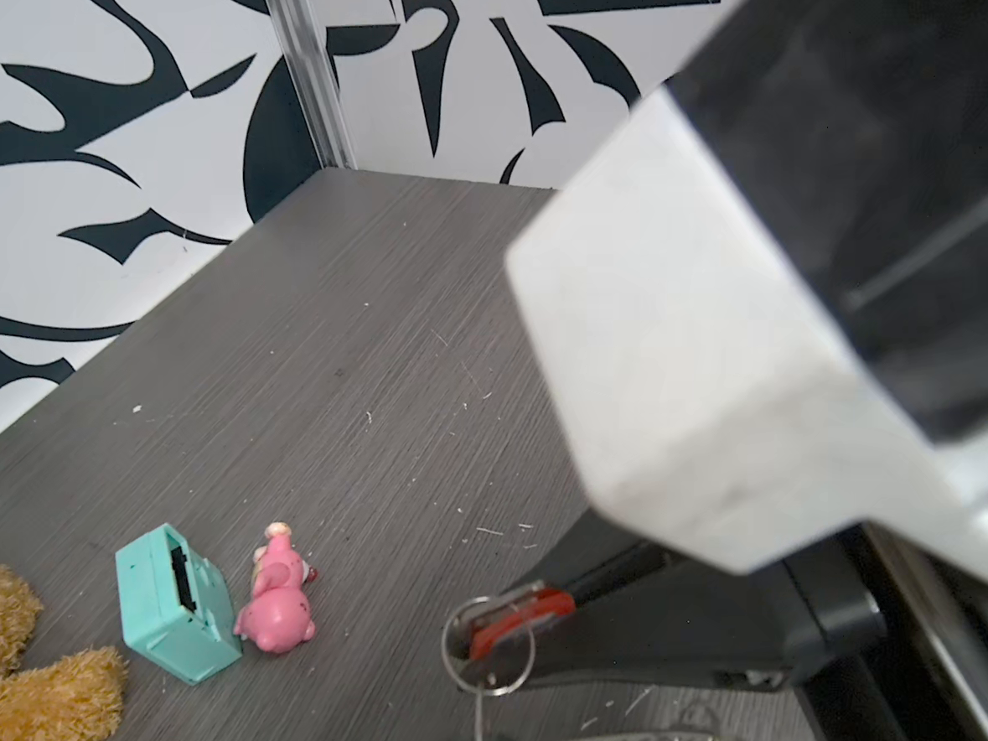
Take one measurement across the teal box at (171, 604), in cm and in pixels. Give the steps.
True span ≈ 7.9 cm
Opposite edges: (135, 540), (211, 675)
Span in pixels = √((211 − 135)² + (675 − 540)²) = 155 px
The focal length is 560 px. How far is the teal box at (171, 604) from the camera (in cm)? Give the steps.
Depth = focal length × true span / span in pixels = 560 × 7.9 / 155 = 28.5 cm
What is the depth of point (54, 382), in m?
0.546
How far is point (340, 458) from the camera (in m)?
0.398
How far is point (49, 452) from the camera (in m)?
0.458
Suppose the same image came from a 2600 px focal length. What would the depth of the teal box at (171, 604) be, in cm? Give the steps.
Depth = focal length × true span / span in pixels = 2600 × 7.9 / 155 = 132.5 cm
